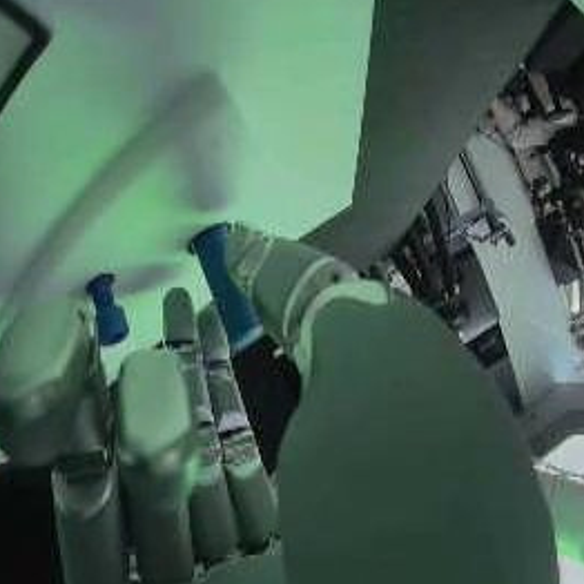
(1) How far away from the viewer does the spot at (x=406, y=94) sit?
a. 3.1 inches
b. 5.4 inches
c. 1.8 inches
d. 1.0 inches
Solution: b. 5.4 inches
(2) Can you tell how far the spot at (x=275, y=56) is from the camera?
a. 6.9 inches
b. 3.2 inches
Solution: b. 3.2 inches
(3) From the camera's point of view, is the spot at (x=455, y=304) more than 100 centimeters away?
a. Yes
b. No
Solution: b. No
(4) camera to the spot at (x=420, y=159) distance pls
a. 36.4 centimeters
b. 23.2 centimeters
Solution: b. 23.2 centimeters
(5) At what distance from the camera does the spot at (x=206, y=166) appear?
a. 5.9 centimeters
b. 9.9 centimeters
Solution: b. 9.9 centimeters
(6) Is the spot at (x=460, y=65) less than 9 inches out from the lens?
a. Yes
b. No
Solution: a. Yes
